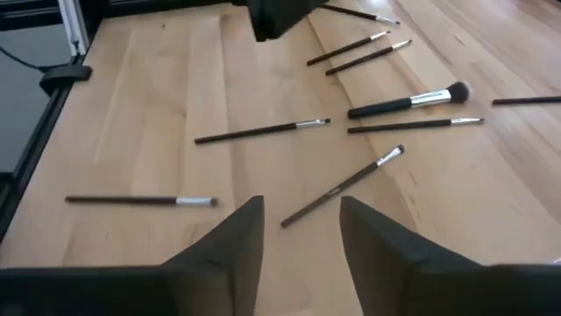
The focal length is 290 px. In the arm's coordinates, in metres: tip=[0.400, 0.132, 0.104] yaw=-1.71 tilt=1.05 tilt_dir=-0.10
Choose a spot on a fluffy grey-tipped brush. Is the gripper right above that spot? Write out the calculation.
Fluffy grey-tipped brush: at (457, 95)
Where the gripper would land: (304, 292)
Error right in the picture ~ 0.176 m
Error up in the picture ~ 0.195 m
Picture right, in the arm's axes = (cos(yaw), sin(yaw)) = (cos(-1.71), sin(-1.71)) = (-0.139, -0.990)
Picture up, in the arm's axes = (-sin(yaw), cos(yaw)) = (0.990, -0.139)
Move = error right * picture right + error up * picture up = 0.176 * (-0.139, -0.990) + 0.195 * (0.990, -0.139) = (0.169, -0.201) m
Target = tip + move = (0.400, 0.132) + (0.169, -0.201) = (0.569, -0.069) m
Distance to move = sqrt(0.169**2 + (-0.201)**2) = 0.263 m
Lined up (within 0.02 m)? 0.263 >= 0.02, so no
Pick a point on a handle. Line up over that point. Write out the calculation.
Handle: at (400, 104)
Where the gripper would land: (304, 292)
Error right in the picture ~ 0.112 m
Error up in the picture ~ 0.184 m
Picture right, in the arm's axes = (cos(yaw), sin(yaw)) = (cos(-1.71), sin(-1.71)) = (-0.139, -0.990)
Picture up, in the arm's axes = (-sin(yaw), cos(yaw)) = (0.990, -0.139)
Move = error right * picture right + error up * picture up = 0.112 * (-0.139, -0.990) + 0.184 * (0.990, -0.139) = (0.167, -0.136) m
Target = tip + move = (0.400, 0.132) + (0.167, -0.136) = (0.567, -0.004) m
Distance to move = sqrt(0.167**2 + (-0.136)**2) = 0.215 m
Already lined up (within 0.02 m)? 0.215 >= 0.02, so no
